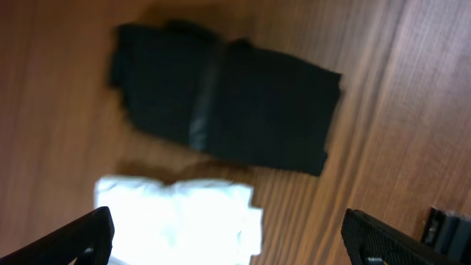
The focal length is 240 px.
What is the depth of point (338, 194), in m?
0.265
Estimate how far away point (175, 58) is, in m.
0.221
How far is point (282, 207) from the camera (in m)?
0.272
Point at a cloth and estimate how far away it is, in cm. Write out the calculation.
Position in the image: (229, 98)
Opposite edges: (112, 62), (327, 127)
Apparent span = sqrt((327 - 112)^2 + (127 - 62)^2) = 225 px
Real span ≈ 21.4 cm
Depth = focal length * real span / apparent span = 240 * 21.4 / 225 = 22.8 cm
